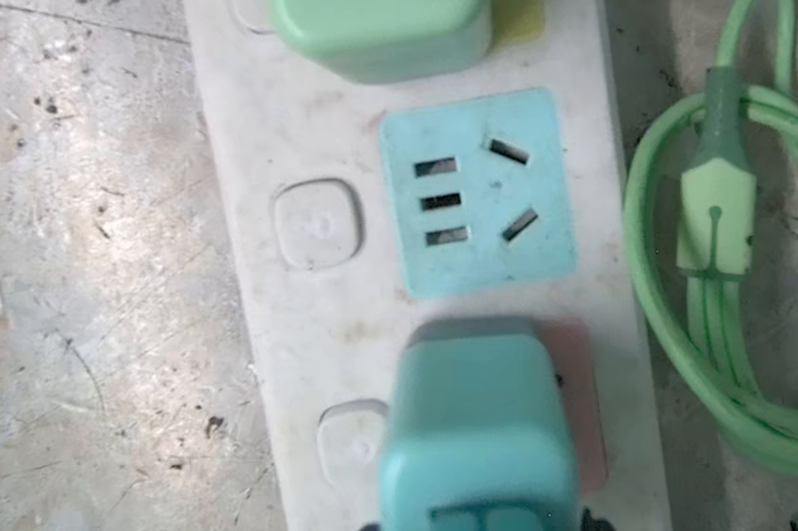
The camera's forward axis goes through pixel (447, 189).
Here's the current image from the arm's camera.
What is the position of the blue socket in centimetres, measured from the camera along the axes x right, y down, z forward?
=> (-0.1, 0.0, 12.1)
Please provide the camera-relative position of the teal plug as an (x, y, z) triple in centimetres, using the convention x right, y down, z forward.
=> (0.0, 3.1, 7.9)
